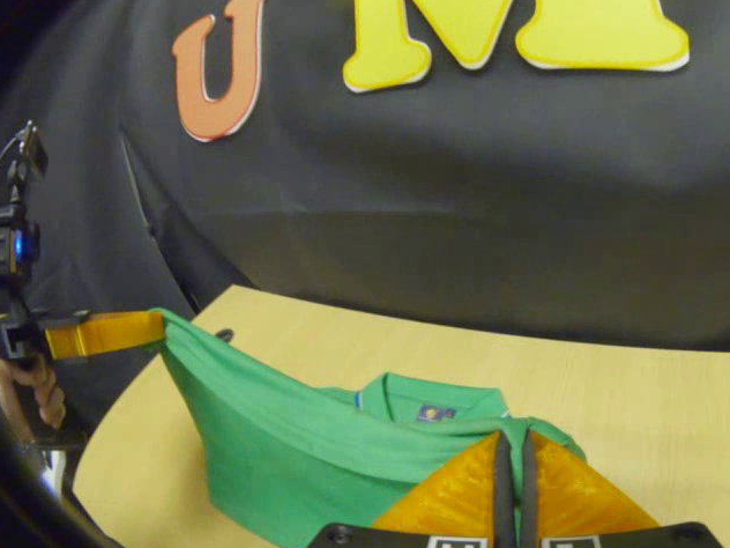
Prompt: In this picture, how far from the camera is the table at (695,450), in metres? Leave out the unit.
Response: 0.209

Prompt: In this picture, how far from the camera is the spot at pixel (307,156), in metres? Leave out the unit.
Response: 0.467

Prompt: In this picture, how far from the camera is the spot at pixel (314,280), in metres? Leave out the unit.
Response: 0.613

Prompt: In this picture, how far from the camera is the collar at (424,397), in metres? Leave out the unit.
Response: 0.402

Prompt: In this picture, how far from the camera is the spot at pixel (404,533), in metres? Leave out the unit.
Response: 0.067

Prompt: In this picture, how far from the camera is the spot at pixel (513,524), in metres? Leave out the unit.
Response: 0.070

